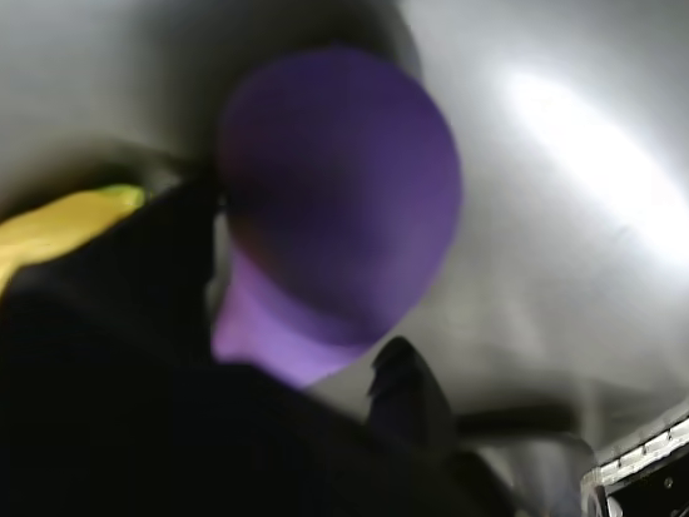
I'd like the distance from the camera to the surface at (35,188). About 11.6 cm.
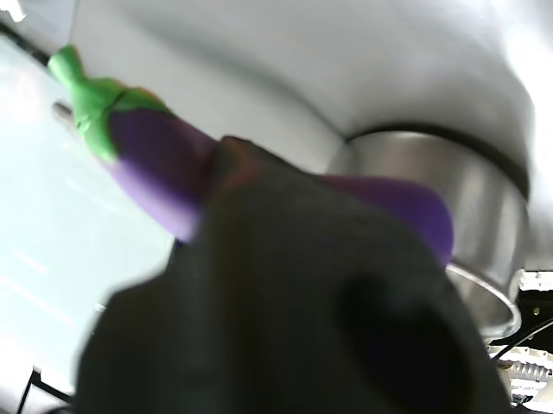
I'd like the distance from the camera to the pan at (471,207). About 20.1 cm.
